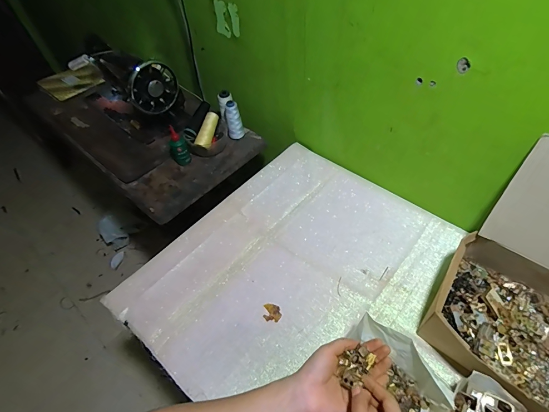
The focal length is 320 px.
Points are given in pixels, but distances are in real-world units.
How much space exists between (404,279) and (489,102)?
35.5 centimetres

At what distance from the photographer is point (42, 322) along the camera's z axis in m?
1.405

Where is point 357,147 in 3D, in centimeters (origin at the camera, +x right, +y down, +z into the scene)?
(20.6, -14.4, 77.5)

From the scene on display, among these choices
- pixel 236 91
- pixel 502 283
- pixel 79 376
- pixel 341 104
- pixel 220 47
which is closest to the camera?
pixel 502 283

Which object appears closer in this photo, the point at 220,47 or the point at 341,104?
the point at 341,104

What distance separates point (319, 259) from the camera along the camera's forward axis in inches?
26.61

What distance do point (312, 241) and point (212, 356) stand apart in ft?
0.991

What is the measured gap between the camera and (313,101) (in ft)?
2.551

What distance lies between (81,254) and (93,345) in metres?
0.492

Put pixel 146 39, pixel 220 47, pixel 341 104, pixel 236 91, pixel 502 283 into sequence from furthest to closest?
1. pixel 146 39
2. pixel 236 91
3. pixel 220 47
4. pixel 341 104
5. pixel 502 283

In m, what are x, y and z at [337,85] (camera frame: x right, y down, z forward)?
(0.138, -0.262, 0.686)

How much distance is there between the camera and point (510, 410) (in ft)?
1.385

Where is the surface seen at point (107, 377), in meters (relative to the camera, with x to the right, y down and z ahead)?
(-0.635, 0.655, 1.240)

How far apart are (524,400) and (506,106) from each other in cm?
42.8

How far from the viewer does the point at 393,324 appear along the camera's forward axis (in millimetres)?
579

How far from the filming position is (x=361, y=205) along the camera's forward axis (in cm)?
75.3

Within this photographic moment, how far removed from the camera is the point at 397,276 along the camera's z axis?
2.088ft

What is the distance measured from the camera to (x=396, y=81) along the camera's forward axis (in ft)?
1.927

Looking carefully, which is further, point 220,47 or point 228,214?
point 220,47

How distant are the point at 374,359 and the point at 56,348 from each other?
1.415 m

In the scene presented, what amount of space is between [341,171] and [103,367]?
1.193m

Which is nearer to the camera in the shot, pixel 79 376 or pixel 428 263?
pixel 428 263

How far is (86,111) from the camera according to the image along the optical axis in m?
1.086
